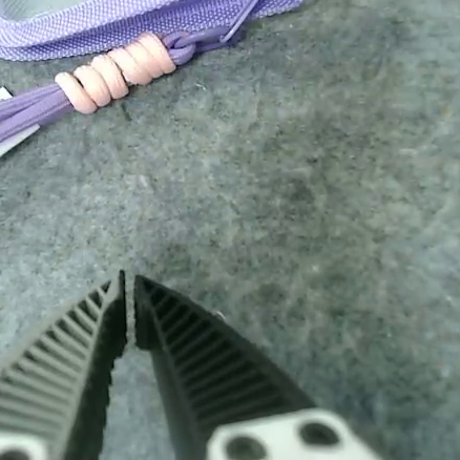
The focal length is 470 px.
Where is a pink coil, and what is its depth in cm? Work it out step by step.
Location: (119, 68)
Edge pixels: (67, 97), (166, 49)
Span in the image = √((166 - 67)² + (97 - 49)²) = 110 px
True span ≈ 3.8 cm
Distance from the camera = focal length × true span / span in the image = 470 × 3.8 / 110 = 16.2 cm
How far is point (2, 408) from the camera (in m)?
0.082
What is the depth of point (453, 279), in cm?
14.3
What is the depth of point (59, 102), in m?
0.164
